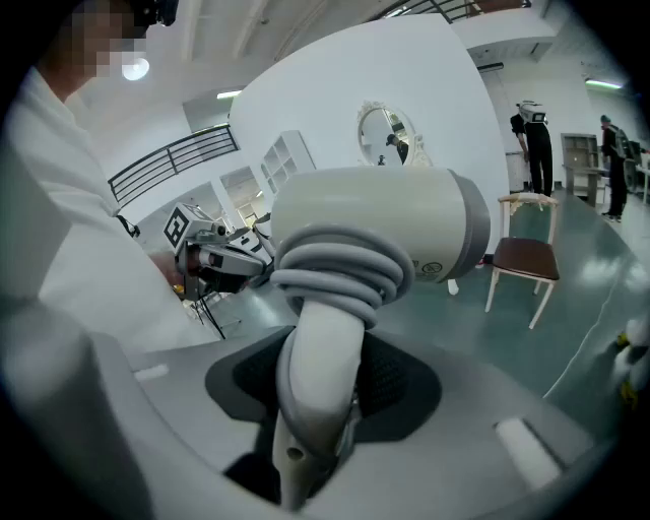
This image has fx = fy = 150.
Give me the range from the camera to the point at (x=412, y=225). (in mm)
78

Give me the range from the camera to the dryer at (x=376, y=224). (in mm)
80

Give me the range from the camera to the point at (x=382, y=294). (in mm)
85

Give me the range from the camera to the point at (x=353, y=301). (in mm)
76

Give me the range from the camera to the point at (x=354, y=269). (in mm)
76

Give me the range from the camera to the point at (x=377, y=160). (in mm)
1297

